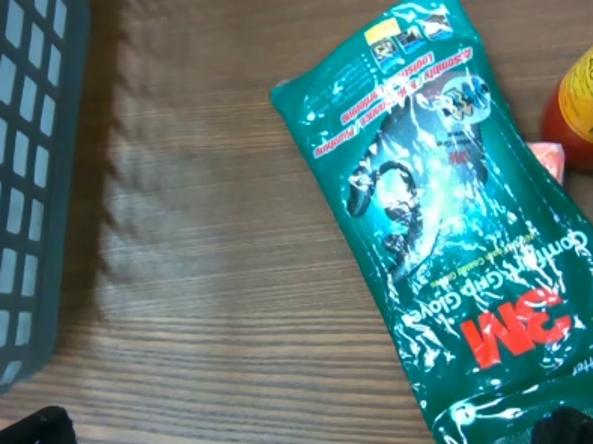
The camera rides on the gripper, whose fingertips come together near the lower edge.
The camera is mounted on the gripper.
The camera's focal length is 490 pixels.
end effector to the green packet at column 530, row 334 axial: 6.1 inches
the green packet side relative to gripper (left/right): Right
